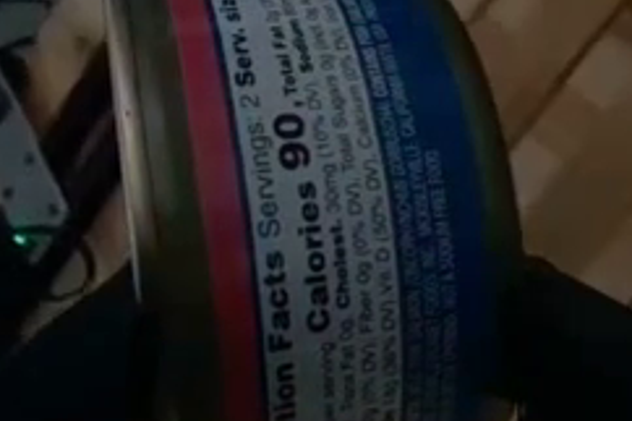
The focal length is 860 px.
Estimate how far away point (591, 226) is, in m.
0.160
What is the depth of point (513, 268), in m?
0.097
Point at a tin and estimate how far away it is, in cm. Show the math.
Location: (304, 241)
Edge pixels: (131, 253), (510, 192)
Size in the image = √((510 − 131)² + (253 − 192)²) = 384 px
Real size ≈ 4.3 cm
Depth = focal length × real size / size in the image = 860 × 4.3 / 384 = 9.6 cm
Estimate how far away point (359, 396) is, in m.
0.093
